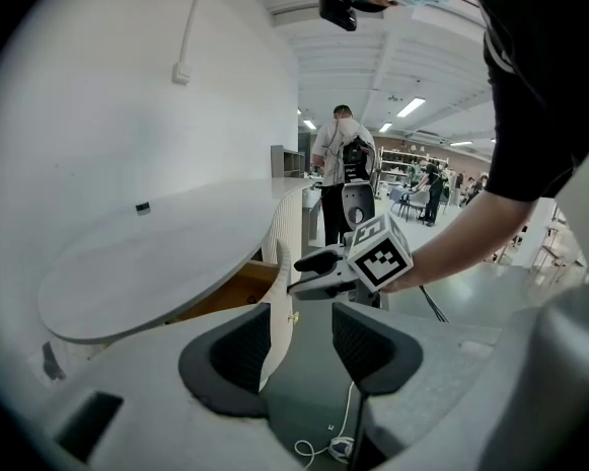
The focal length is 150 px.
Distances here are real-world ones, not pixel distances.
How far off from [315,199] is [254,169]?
96.0 centimetres

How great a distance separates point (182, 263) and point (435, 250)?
0.337 m

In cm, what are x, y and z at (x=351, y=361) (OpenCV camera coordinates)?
(3.8, 8.8, 8.5)

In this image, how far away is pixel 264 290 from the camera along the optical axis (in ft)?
1.306

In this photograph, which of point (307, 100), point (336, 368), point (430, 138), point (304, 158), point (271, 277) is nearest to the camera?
point (271, 277)

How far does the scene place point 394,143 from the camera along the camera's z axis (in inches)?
183.97

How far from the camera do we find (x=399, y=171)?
15.600 ft

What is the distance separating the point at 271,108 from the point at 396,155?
18.630 ft

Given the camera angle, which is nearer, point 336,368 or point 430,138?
point 336,368

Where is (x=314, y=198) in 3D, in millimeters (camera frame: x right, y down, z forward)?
(271, -507, 2004)

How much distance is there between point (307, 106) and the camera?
3737mm

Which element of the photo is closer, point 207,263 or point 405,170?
point 207,263

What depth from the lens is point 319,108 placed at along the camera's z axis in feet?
12.600

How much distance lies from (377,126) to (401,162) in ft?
5.569

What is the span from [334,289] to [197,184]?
0.837 metres

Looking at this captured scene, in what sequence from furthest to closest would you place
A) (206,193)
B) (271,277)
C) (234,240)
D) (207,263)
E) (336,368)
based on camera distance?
(336,368) > (206,193) > (271,277) > (234,240) > (207,263)

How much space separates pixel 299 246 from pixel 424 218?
3923 mm

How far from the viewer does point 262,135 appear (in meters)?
1.218

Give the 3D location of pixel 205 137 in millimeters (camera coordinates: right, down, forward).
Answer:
(-495, -532, 687)

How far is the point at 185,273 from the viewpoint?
0.154m

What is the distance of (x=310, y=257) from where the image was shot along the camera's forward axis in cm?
30.5

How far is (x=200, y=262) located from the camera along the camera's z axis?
174 millimetres

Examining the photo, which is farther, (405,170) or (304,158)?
(405,170)
